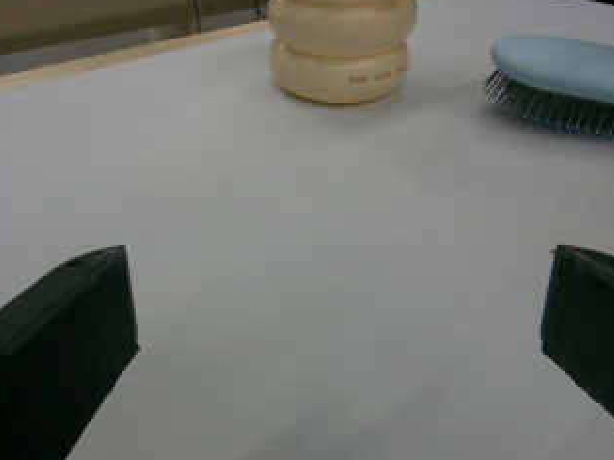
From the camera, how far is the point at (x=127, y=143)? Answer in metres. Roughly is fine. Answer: 0.27 m
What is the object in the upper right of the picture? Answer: A light blue hairbrush
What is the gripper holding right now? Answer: Nothing, it is empty
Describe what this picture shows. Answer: An open, dark gripper is over a pale tabletop with a rounded cream-colored object and a light blue brush toward the far side.
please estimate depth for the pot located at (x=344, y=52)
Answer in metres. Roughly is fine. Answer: 0.28 m
